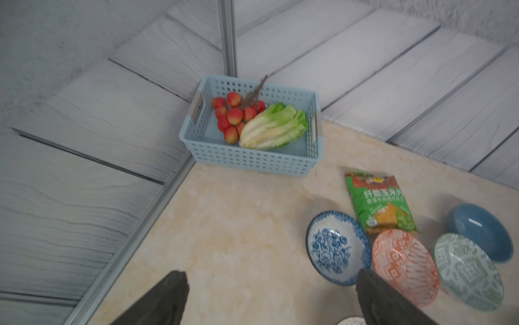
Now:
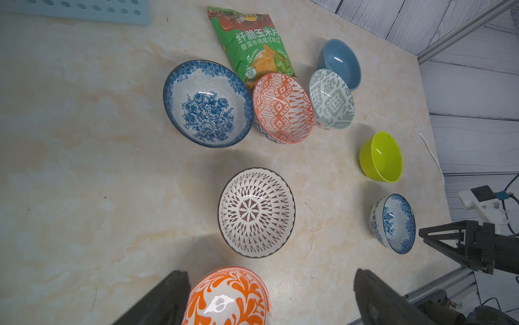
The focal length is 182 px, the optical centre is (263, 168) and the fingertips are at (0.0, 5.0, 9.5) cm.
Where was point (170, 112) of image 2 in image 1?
[307, 241]
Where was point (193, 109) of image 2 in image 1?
[319, 239]
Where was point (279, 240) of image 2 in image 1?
out of view
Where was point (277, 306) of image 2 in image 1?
out of view
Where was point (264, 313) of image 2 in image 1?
out of view
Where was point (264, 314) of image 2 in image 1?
out of view
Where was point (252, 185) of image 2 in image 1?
out of view
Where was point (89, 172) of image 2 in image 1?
[246, 264]
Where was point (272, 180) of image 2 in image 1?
out of view
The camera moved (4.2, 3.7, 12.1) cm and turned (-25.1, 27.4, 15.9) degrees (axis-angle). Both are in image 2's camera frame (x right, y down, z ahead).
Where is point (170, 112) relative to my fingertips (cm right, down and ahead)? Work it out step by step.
Same point in image 1: (307, 241)
Lens distortion: small
Corrected for the turn = (307, 241) rotated by (25.1, -27.4, -15.9) degrees = (224, 155)
Disparity in x = 224 - 170 = 54 px
Pixels from centre = 224 - 263 = -39 px
Depth = (focal length · move right - pixels from centre · move ahead) / disparity = (182 · 4.2 - (-39) · 12.1) / 54 = (764.4 - (-471.9)) / 54 = 1236.3 / 54 = 22.9 cm
Right of the camera ≈ -11.8 cm
Down from the camera ≈ -6.7 cm
From the fingertips = (right, down, depth) - fingertips = (-11.8, -6.7, 22.9) - (0.0, 5.0, 9.5) = (-11.8, -11.7, 13.4) cm
Between the fingers? no
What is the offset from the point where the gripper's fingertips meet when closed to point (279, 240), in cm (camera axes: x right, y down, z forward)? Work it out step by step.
Same point in image 1: out of view, so can't triangulate
Depth ≈ 26.5 cm
Right of the camera ≈ 2.2 cm
Down from the camera ≈ 9.7 cm
From the fingertips = (right, down, depth) - fingertips = (2.2, 9.7, 26.5) - (0.0, 5.0, 9.5) = (2.2, 4.7, 17.0) cm
Between the fingers? no
